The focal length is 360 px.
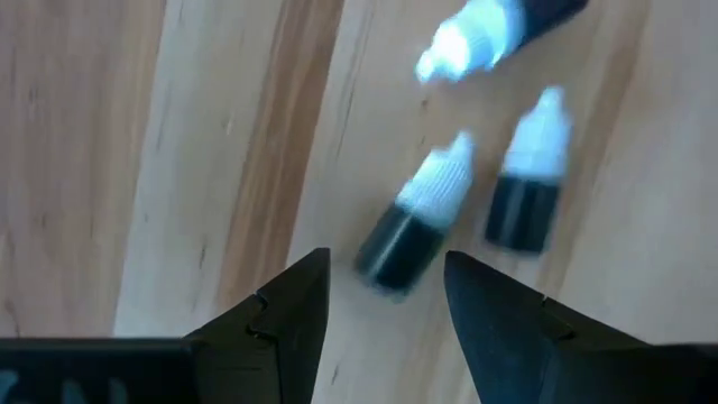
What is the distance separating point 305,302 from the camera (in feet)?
0.24

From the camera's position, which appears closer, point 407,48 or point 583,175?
point 407,48

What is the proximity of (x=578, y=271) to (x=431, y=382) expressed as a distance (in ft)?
0.23

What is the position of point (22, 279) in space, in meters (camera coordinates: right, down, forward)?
(-0.093, 0.020, 0.099)

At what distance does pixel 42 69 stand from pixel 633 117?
0.18m

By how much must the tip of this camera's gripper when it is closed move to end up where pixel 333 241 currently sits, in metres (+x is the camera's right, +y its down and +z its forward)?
(-0.019, -0.008, 0.005)

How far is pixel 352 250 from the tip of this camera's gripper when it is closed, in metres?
0.02

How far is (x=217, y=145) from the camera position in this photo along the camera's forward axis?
0.10m

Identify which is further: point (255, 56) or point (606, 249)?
point (606, 249)

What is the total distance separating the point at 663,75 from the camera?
0.13m

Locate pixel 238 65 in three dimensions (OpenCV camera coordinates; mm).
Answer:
(-34, -39, 101)

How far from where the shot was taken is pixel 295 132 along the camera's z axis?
0.351ft

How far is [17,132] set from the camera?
0.09m

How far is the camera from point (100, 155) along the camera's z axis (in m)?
0.10

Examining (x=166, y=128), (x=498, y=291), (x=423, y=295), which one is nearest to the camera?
(x=498, y=291)

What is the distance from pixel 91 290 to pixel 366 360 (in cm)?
8.7

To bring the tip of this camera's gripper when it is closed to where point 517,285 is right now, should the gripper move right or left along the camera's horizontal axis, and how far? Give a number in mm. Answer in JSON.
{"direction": "right", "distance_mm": 25}

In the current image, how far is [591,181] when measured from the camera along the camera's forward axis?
0.432ft

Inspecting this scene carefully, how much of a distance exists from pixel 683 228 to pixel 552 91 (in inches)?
3.30

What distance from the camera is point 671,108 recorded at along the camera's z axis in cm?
13.4

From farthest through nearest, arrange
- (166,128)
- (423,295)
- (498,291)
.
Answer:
(423,295), (166,128), (498,291)

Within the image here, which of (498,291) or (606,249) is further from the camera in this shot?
(606,249)

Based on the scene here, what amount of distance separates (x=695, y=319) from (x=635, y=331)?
31 mm

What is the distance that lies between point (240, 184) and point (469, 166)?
2.73 inches

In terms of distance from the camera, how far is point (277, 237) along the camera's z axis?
0.366 ft

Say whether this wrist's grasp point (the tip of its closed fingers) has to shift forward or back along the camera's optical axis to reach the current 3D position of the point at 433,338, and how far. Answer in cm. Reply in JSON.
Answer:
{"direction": "forward", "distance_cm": 1.9}

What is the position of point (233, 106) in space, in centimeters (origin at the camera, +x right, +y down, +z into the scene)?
(-3.6, -2.8, 10.2)
